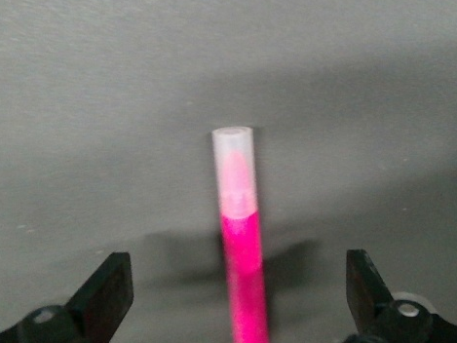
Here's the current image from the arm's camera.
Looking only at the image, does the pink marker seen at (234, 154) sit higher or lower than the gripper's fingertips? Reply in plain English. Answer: In the image, the pink marker seen at (234, 154) appears higher than the gripper's fingertips.
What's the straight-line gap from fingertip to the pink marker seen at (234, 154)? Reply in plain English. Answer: Distance is 5.6 centimeters.
